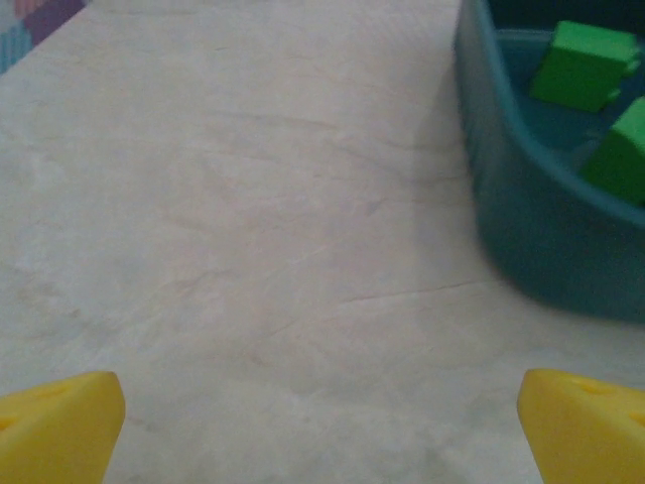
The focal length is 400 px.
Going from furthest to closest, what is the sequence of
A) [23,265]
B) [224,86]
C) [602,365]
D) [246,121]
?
[224,86]
[246,121]
[23,265]
[602,365]

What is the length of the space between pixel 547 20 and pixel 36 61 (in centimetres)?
35.2

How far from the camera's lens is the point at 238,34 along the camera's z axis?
0.291m

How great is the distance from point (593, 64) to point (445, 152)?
9.1 centimetres

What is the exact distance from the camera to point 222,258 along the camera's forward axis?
0.173m

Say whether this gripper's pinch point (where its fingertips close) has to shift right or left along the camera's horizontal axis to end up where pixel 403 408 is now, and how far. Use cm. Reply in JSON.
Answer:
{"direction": "right", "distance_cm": 2.9}

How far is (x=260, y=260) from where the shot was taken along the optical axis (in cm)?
17.2

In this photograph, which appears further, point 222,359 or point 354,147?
point 354,147

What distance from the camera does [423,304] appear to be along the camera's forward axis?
0.520 feet

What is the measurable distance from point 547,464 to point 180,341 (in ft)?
0.399

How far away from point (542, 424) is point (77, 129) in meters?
0.259

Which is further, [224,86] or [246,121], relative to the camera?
[224,86]

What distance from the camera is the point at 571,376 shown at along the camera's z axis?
0.085m

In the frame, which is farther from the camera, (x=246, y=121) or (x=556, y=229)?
(x=246, y=121)

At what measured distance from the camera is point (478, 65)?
6.45 inches

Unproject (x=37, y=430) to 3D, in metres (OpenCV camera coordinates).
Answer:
(-0.047, 0.032, 0.066)

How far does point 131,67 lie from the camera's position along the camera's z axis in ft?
0.876

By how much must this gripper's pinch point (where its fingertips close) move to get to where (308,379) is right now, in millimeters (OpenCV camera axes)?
(-4, 14, 49)

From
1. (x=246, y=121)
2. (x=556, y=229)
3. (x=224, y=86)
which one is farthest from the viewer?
(x=224, y=86)

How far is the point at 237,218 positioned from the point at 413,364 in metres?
0.101

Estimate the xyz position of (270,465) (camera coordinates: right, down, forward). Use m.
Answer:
(-0.015, 0.071, 0.125)

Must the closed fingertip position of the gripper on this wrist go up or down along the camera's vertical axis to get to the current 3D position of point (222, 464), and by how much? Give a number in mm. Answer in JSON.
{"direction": "down", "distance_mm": 36}

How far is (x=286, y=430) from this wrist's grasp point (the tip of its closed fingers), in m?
0.049

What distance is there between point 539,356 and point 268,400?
100mm

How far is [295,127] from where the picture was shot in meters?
0.225

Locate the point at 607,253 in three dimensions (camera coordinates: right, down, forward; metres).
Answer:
(0.085, 0.003, 0.114)

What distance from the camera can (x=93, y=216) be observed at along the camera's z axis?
18.8 centimetres
